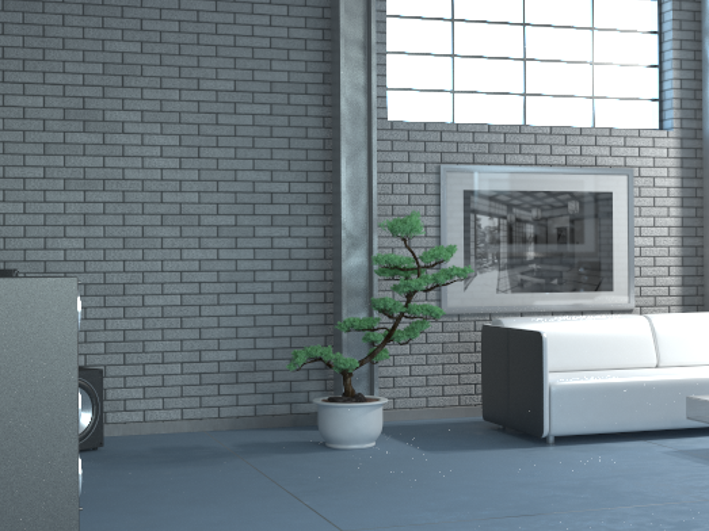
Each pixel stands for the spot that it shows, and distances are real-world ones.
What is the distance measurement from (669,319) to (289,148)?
8.94 feet

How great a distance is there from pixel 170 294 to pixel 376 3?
2363 mm

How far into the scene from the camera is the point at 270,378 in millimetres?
7779

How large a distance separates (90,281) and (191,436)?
1.14m

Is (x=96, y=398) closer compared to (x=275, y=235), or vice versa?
(x=96, y=398)

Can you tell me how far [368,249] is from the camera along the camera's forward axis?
775 cm

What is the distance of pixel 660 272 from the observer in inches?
341

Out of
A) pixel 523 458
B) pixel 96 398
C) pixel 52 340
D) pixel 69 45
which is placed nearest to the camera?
pixel 52 340

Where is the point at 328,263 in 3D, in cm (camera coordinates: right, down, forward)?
(-17, -1, 790)

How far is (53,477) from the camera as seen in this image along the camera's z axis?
8.88 ft

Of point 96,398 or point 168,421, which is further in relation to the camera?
point 168,421

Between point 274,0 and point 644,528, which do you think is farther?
point 274,0

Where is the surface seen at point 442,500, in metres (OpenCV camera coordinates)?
(0.39, 1.05, 5.37)

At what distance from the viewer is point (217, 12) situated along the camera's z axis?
767 centimetres

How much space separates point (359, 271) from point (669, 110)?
2.74 m

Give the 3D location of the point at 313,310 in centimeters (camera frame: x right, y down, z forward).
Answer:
(-27, 30, 787)

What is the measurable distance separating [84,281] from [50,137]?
2.95ft

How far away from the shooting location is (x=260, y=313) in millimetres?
7760

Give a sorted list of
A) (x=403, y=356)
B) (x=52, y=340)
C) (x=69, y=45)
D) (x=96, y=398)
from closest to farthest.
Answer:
1. (x=52, y=340)
2. (x=96, y=398)
3. (x=69, y=45)
4. (x=403, y=356)

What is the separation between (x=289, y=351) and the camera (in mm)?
7821

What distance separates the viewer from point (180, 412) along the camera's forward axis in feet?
25.0

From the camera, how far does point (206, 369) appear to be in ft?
25.1

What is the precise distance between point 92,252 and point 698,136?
4423mm
